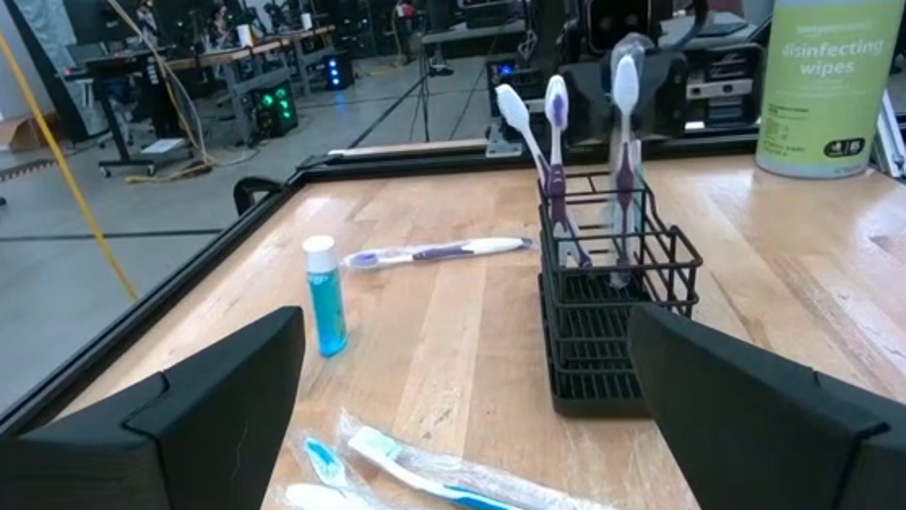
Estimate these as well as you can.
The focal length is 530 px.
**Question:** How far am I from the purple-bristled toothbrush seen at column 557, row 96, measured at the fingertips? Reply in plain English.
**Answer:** approx 290 mm

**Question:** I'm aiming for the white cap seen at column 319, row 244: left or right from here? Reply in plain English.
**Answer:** Left, as far as I can tell.

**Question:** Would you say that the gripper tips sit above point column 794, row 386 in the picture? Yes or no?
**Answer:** Yes.

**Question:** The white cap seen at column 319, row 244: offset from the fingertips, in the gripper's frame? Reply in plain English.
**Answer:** The gripper should go 82 mm to the left, 85 mm down and 262 mm forward.

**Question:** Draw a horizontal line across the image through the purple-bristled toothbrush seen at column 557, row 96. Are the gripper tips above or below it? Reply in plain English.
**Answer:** In the image, the gripper tips are below the purple-bristled toothbrush seen at column 557, row 96.

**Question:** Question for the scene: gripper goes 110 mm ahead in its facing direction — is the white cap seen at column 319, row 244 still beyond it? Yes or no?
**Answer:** yes

